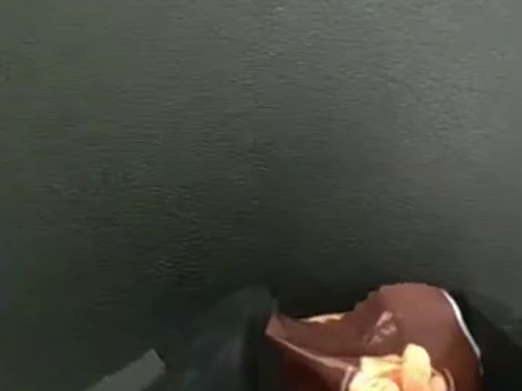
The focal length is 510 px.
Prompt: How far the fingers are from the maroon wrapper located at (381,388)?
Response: 38 mm.

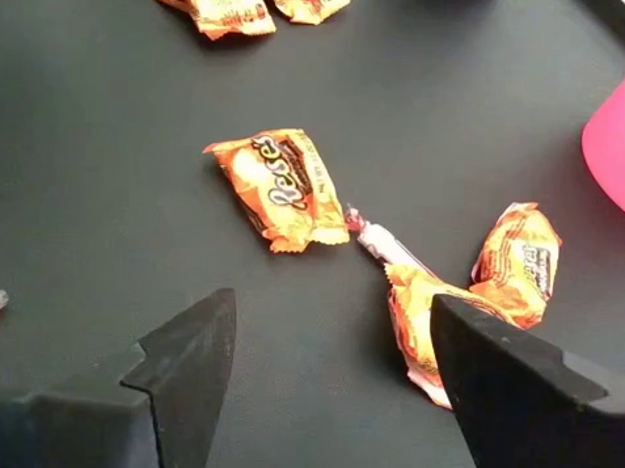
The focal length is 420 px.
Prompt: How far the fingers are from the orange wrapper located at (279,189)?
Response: 102 mm.

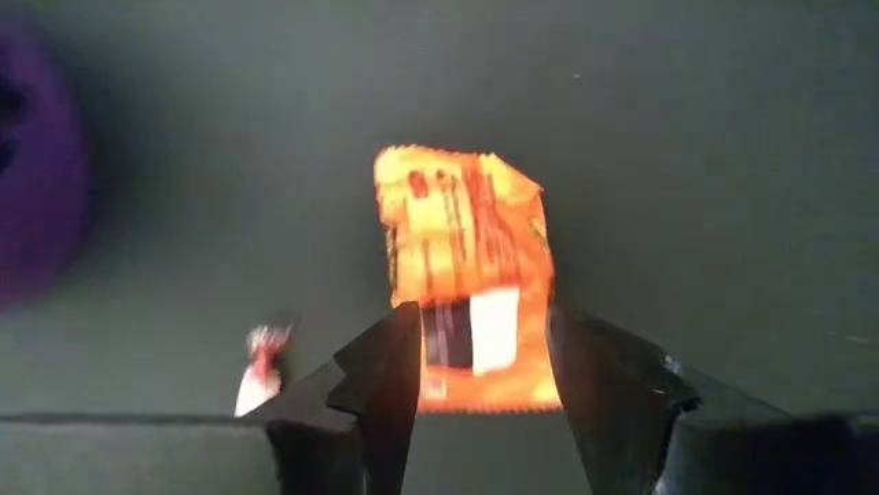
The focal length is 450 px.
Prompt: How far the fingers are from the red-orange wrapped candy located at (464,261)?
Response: 26 mm.

